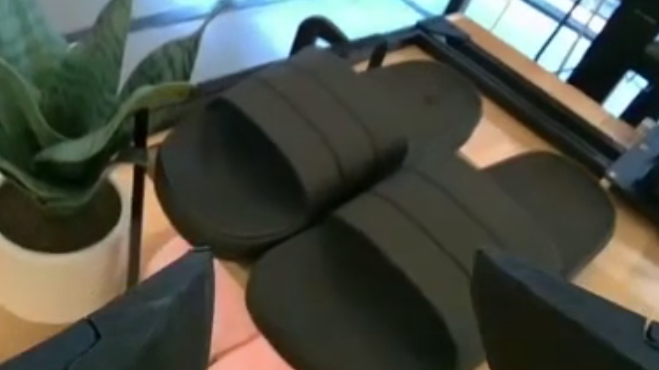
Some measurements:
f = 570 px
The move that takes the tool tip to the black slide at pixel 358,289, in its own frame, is 0.025 m right, 0.080 m down and 0.132 m forward.
